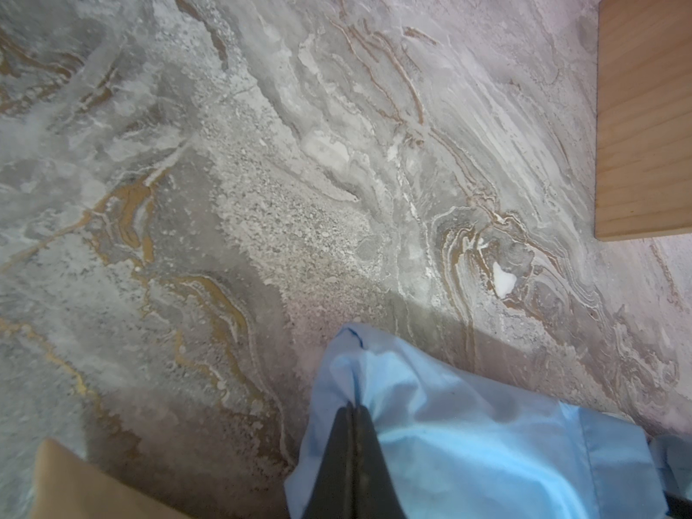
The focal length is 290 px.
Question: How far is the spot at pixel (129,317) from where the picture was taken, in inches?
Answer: around 4.3 in

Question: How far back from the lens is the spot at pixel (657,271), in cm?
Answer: around 24.9 cm

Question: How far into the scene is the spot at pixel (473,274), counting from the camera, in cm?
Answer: around 17.2 cm

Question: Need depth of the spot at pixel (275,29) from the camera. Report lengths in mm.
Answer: around 137 mm

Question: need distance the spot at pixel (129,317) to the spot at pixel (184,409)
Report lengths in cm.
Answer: around 3.9 cm

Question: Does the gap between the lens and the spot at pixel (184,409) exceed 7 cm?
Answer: yes

